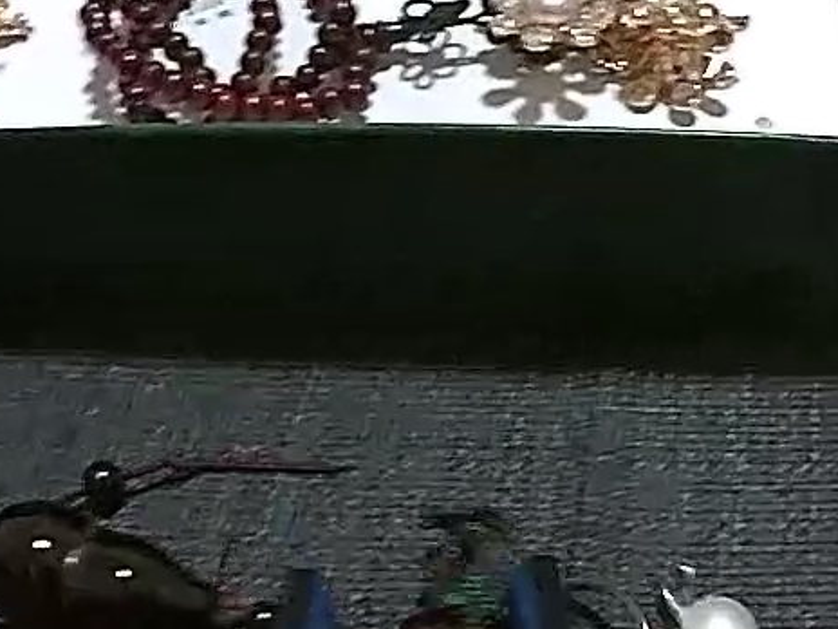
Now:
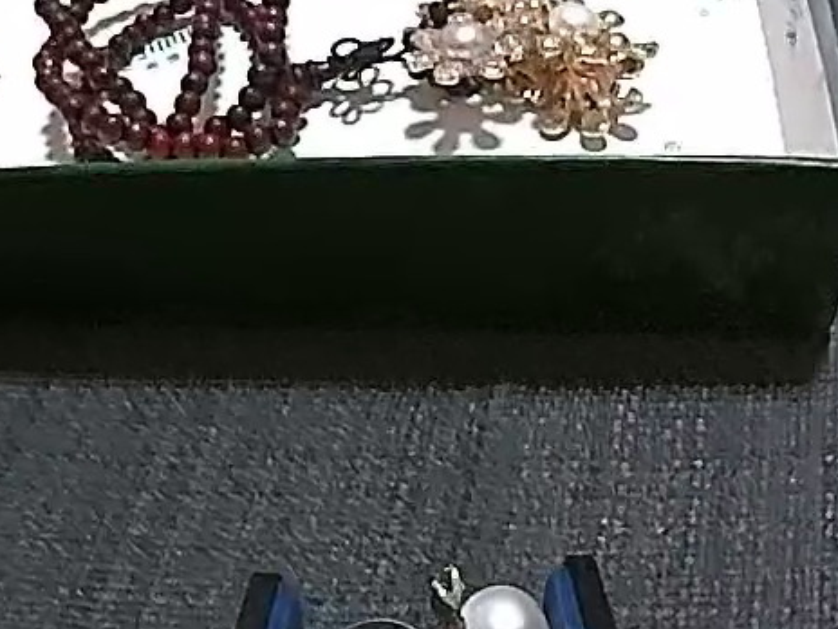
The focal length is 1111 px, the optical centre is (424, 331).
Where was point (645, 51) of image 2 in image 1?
[735, 24]
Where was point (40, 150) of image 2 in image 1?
[85, 110]
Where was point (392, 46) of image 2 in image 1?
[468, 8]
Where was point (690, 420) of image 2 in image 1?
[803, 410]
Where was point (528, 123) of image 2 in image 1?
[613, 95]
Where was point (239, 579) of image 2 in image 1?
[336, 579]
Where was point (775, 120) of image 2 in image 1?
out of view
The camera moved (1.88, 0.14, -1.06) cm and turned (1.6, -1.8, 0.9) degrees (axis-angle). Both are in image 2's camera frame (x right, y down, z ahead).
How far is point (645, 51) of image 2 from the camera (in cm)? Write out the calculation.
Same point in image 1: (735, 24)
Lens distortion: too large to triangulate
Depth by eye: about 19.3 cm
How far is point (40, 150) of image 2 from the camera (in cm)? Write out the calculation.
Same point in image 1: (85, 110)
Lens distortion: too large to triangulate
Depth by eye: about 21.3 cm
